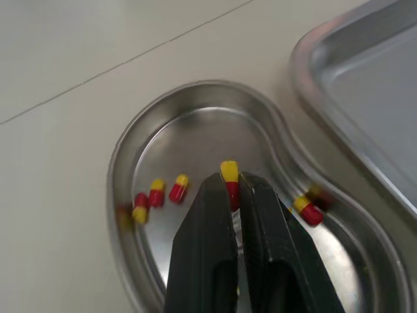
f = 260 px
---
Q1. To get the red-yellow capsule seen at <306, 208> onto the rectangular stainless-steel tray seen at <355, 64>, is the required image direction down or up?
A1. up

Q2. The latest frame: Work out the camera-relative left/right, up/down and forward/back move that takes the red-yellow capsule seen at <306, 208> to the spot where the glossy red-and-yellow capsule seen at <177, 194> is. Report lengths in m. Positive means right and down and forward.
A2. [-0.072, -0.006, 0.018]

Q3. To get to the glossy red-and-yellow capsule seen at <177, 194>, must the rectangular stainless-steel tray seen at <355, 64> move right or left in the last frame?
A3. left

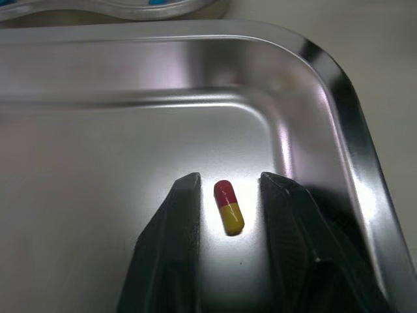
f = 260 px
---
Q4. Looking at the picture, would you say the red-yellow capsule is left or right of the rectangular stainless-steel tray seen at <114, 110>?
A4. right

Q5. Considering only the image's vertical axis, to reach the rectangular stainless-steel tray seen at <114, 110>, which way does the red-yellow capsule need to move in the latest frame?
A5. up

